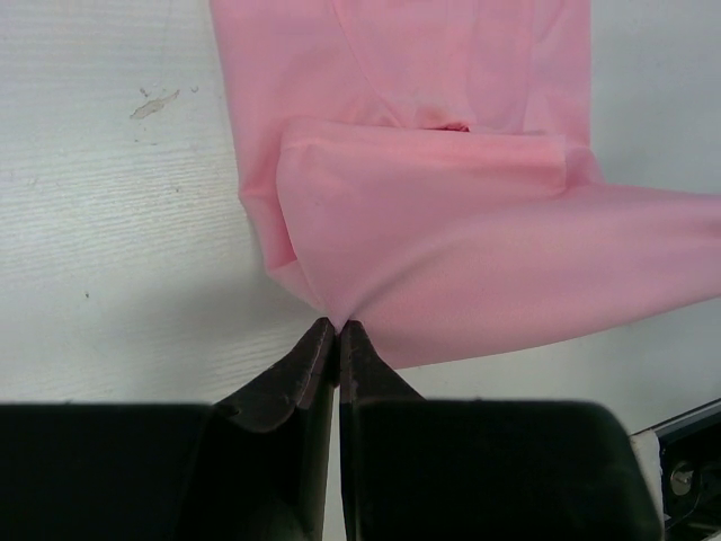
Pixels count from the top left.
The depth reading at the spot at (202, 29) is 237 millimetres.
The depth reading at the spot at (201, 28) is 237 millimetres.
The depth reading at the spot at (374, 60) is 265 millimetres.
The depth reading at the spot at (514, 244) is 183 millimetres.
